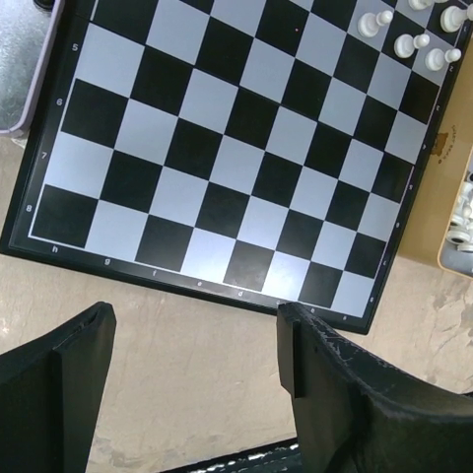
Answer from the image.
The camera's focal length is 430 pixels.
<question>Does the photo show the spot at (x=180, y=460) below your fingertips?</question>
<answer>yes</answer>
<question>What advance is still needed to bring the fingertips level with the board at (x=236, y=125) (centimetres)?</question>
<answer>about 16.1cm</answer>
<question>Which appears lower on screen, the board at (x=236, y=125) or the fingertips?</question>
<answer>the fingertips</answer>
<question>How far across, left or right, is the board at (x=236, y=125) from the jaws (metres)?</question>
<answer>0.016m right</answer>
